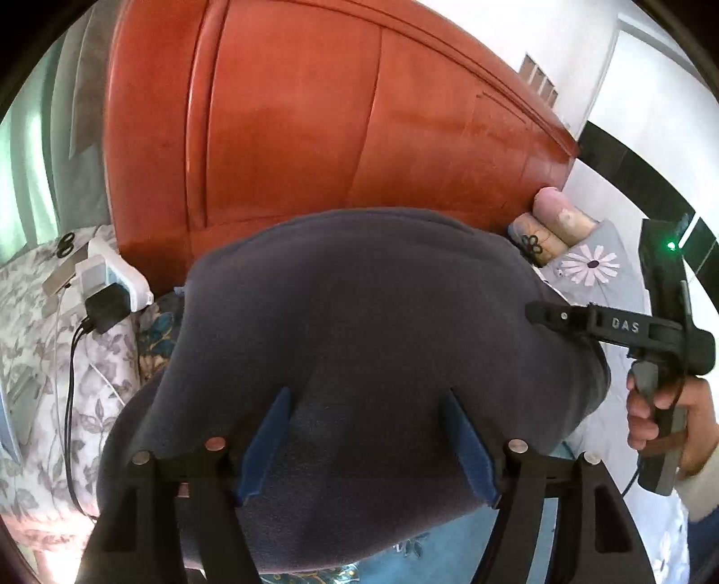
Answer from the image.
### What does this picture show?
A gripper camera's view of a dark grey fleece item being held up over a bed, with a second hand-held gripper labelled DAS on the right.

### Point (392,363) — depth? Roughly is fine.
Somewhere near 12 centimetres.

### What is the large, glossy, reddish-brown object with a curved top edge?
A wooden headboard

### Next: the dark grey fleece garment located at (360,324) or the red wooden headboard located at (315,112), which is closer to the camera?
The closer one is the dark grey fleece garment.

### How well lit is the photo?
It is brightly lit, with a washed-out glow at the curtain on the left.

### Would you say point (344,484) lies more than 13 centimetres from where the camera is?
nope

